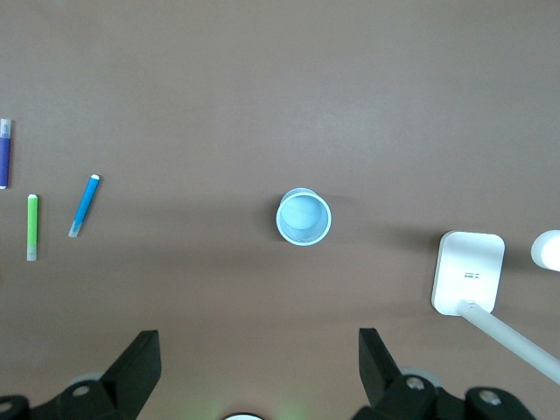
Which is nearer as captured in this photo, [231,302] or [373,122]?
[373,122]

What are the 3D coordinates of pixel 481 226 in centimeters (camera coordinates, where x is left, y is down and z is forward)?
(-38.8, 2.9, 65.4)

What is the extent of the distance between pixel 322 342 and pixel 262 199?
320 mm

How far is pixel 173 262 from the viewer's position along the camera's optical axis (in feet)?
2.208

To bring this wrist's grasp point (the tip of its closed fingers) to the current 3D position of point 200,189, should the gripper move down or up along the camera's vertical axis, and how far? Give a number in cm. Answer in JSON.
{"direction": "up", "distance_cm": 10.2}

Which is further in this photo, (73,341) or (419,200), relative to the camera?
(73,341)

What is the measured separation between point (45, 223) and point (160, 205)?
9.32 inches

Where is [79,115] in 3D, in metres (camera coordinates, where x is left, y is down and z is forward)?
(0.383, -0.182, 0.633)

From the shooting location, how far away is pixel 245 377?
2.324 feet

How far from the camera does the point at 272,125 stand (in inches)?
24.89

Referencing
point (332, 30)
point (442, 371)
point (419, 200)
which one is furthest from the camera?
point (442, 371)

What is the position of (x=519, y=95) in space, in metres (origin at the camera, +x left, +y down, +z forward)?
(-0.437, -0.213, 0.618)

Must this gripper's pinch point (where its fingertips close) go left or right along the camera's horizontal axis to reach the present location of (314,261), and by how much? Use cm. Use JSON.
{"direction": "right", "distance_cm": 7.5}

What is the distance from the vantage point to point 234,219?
659 millimetres

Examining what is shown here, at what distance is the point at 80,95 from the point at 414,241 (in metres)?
0.693

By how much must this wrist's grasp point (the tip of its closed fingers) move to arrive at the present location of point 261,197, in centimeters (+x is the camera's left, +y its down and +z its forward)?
(2.9, -8.7, 48.8)

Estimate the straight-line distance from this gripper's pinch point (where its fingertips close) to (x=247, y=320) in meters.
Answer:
0.553

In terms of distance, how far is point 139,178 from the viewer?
0.649 meters

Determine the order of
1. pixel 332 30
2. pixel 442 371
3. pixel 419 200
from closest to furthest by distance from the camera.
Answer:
pixel 332 30 < pixel 419 200 < pixel 442 371

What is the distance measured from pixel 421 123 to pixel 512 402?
609 mm

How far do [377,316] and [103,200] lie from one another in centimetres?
59.0

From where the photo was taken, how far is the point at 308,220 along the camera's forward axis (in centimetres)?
64.9

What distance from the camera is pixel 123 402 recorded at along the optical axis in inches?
4.55

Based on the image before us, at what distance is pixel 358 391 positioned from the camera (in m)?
0.709

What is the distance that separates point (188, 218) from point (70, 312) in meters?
0.323

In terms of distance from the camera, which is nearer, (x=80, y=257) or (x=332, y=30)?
(x=332, y=30)

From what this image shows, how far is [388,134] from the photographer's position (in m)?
0.631
